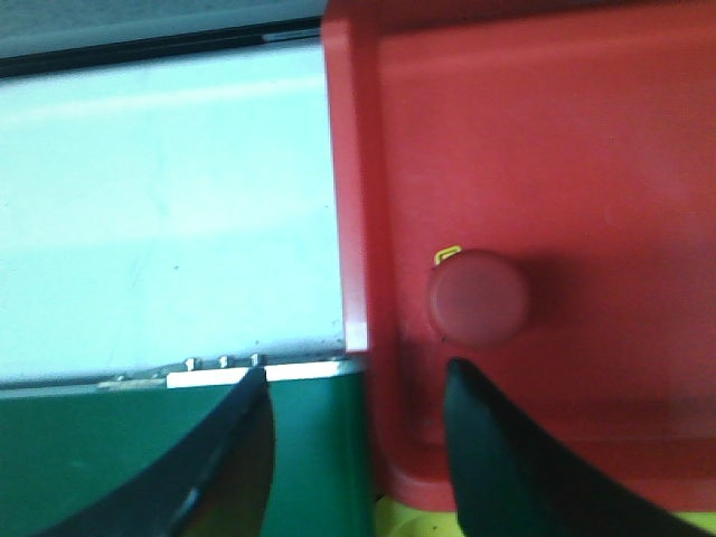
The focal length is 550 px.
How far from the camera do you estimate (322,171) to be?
0.292m

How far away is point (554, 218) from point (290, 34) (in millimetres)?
171

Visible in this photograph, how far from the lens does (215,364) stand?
289 millimetres

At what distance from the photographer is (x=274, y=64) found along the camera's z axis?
0.992 feet

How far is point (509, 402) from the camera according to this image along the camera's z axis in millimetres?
94

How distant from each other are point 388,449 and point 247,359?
0.291 ft

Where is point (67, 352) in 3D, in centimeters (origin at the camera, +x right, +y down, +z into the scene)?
(-15.7, 5.3, 30.4)

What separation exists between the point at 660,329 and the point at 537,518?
0.233 metres

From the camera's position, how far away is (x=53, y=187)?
1.025 ft

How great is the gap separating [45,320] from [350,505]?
0.204m

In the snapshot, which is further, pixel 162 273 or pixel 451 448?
pixel 162 273

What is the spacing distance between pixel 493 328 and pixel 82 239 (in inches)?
9.10

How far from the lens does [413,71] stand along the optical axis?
29.0cm

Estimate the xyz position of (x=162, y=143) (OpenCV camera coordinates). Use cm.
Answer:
(-10.6, -6.2, 30.6)

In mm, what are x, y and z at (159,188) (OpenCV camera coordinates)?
(-107, -37, 304)

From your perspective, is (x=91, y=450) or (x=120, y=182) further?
(x=120, y=182)

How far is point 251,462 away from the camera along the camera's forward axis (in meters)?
0.091

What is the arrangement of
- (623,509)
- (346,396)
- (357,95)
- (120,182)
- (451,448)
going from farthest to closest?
(120,182) → (357,95) → (346,396) → (451,448) → (623,509)

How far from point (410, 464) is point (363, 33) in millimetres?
206

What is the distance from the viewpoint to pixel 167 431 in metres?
0.220

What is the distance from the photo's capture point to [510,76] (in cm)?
28.3

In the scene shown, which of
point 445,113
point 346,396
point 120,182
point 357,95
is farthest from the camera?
point 120,182

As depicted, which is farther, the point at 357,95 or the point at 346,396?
the point at 357,95
